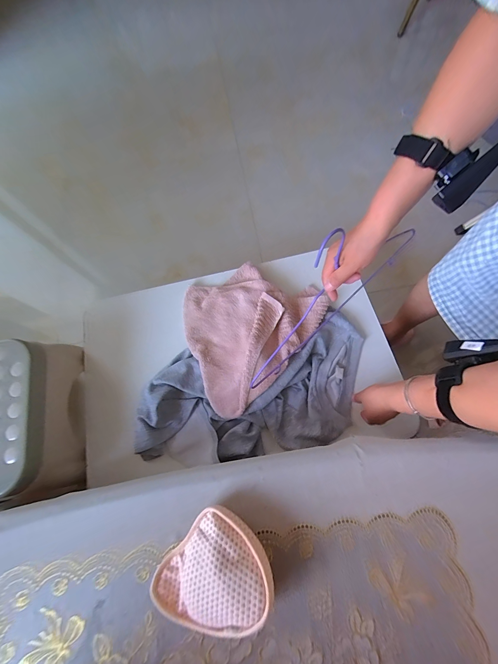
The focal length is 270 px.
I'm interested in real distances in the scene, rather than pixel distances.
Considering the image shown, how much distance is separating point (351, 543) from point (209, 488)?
0.190 m

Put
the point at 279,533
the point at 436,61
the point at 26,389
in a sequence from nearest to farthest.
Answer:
the point at 279,533, the point at 26,389, the point at 436,61

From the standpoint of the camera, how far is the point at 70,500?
0.378 m

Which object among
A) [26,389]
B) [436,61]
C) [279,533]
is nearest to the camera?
[279,533]

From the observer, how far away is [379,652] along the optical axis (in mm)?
311

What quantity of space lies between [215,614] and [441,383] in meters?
0.366

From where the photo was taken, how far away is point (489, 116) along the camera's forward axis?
0.281 metres

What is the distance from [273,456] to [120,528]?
221mm

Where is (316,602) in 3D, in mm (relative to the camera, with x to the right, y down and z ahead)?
(80, 323, 327)

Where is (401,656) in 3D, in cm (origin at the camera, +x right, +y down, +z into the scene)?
(17.1, 36.5, 30.7)

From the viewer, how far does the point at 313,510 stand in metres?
0.355

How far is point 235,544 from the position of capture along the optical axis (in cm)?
31.7

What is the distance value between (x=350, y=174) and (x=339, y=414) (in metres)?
1.435

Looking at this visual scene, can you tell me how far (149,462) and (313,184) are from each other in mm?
1600

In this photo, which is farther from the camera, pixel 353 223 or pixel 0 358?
pixel 353 223

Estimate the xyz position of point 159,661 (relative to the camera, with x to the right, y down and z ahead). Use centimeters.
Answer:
(-10.2, 37.8, 31.3)

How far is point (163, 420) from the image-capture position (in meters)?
0.568

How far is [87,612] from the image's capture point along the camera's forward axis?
0.332 m

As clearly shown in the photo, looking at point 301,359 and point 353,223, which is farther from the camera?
point 353,223

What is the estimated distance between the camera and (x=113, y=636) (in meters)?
0.324

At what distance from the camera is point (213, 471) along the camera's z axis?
381 mm

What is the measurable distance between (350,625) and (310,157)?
6.036ft
